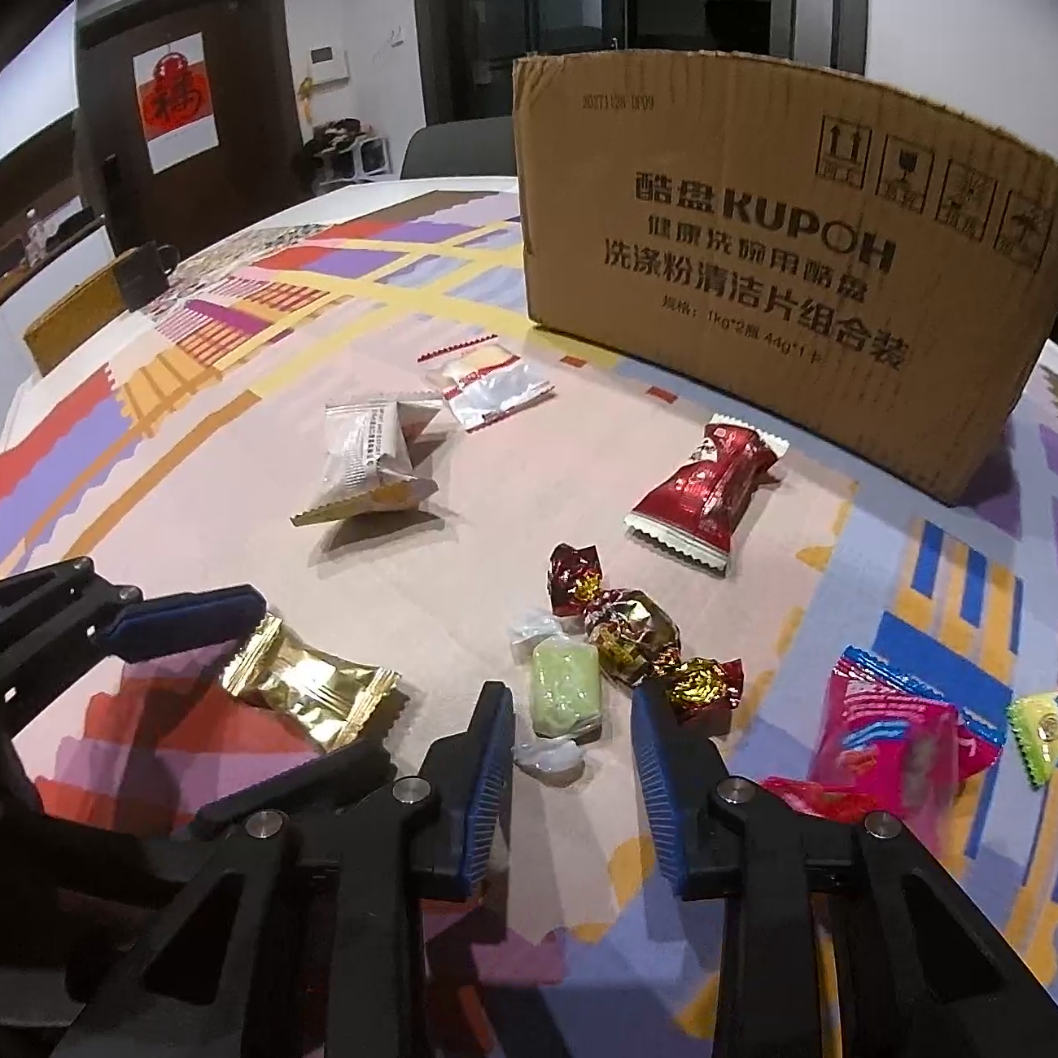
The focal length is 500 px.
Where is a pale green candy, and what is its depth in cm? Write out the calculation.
Location: (566, 666)
Opposite edges: (565, 636), (565, 734)
Size in pixels = 734 − 636 = 98 px
Real size ≈ 2.5 cm
Distance = focal length × real size ÷ size in pixels = 500 × 2.5 ÷ 98 = 12.8 cm
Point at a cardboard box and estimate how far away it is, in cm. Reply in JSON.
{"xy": [850, 255], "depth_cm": 12.7}
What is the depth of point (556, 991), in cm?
8.3
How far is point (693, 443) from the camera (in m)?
0.19
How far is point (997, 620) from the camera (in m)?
0.13
